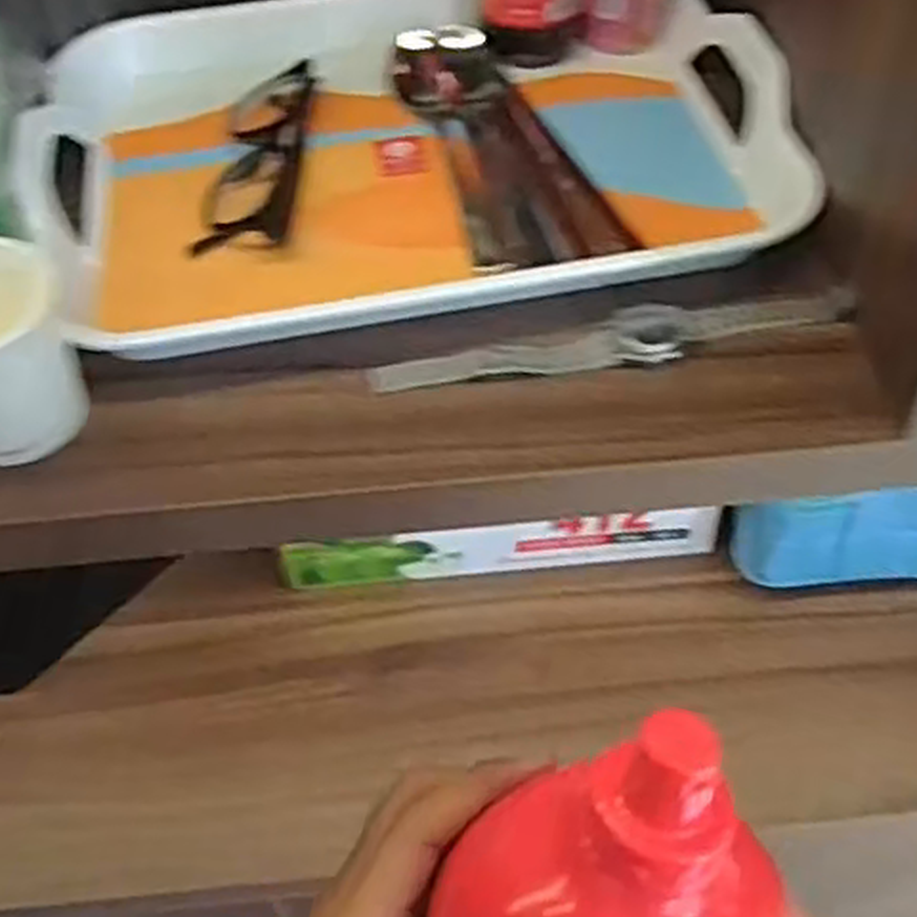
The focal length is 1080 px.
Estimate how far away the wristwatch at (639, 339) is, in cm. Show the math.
Edges: (368, 384), (854, 303)
Physical size ≈ 21.6 cm
Size in the image = √((854 − 368)² + (384 − 303)²) = 493 px
Depth = focal length × physical size / size in the image = 1080 × 21.6 / 493 = 47.3 cm
